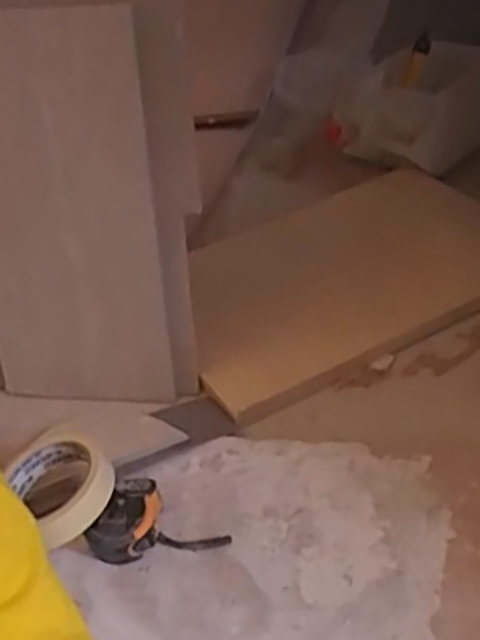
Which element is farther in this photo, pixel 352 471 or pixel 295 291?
pixel 295 291

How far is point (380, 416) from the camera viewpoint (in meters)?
0.76

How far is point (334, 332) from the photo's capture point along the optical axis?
0.88 metres

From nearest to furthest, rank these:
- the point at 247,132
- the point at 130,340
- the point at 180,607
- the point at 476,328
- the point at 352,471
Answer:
the point at 180,607
the point at 352,471
the point at 130,340
the point at 476,328
the point at 247,132

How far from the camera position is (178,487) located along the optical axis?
27.03 inches

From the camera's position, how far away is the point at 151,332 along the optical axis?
74.9 centimetres

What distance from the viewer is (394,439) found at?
739mm

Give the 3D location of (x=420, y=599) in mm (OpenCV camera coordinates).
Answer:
(130, 201, 576)

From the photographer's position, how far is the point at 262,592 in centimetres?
60.0

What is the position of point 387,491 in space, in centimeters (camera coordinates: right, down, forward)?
(12.0, 14.0, 65.4)

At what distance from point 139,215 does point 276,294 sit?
0.28 m

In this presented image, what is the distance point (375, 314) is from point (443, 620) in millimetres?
366

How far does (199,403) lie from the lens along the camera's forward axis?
2.542 ft

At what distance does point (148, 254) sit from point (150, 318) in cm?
6.2

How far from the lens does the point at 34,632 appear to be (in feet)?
1.03

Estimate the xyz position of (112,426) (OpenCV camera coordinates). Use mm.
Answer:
(-126, 105, 807)

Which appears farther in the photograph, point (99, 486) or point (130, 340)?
point (130, 340)

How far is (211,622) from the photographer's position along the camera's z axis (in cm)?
58.2

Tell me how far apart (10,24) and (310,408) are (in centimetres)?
42.9

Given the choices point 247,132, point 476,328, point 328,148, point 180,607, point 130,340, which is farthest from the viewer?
point 247,132

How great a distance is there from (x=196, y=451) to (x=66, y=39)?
361mm

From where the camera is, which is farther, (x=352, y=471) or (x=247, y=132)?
(x=247, y=132)

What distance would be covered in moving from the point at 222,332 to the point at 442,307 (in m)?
0.26
